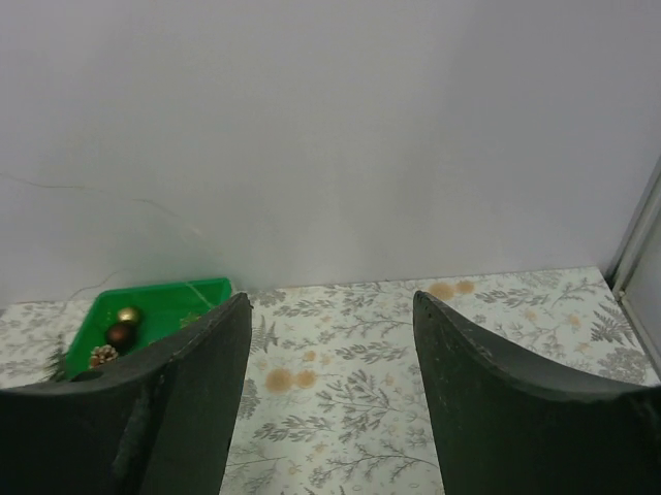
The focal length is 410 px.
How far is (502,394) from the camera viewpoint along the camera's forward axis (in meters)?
0.071

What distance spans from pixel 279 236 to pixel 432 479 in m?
0.390

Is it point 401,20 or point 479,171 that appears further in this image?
point 479,171

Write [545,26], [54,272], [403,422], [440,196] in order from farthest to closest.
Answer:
[54,272] > [440,196] > [403,422] > [545,26]

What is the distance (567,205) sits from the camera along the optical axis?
1.843 ft

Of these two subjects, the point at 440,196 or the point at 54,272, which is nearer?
the point at 440,196

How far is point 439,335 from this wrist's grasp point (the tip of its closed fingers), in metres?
0.048

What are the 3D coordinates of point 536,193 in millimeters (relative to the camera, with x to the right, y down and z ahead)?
(276, -80, 550)

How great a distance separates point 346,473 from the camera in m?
0.489

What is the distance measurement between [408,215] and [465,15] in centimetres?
26.4

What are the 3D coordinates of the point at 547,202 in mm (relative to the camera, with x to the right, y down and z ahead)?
(297, -69, 559)

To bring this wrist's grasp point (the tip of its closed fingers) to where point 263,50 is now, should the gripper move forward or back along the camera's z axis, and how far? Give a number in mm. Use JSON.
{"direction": "forward", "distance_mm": 286}

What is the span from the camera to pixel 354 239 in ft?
2.068

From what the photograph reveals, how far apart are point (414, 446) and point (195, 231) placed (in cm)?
44.2

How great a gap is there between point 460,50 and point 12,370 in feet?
2.788

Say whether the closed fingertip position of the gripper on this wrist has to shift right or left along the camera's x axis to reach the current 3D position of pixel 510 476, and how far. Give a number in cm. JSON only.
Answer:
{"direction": "right", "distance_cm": 3.3}

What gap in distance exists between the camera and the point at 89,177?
57.2cm

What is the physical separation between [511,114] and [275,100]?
10.98 inches

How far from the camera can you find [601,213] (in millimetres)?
569

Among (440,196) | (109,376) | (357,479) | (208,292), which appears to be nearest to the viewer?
(109,376)

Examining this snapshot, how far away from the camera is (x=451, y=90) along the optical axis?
456mm

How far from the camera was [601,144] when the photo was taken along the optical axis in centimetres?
49.3

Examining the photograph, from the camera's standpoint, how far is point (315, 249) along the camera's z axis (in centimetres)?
65.0

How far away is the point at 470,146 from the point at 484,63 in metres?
0.103

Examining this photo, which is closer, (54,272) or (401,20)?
(401,20)

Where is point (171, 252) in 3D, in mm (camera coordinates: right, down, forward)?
(-272, 0, 675)

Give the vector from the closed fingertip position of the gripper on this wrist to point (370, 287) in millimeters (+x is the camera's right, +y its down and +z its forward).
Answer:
(63, 41, 544)
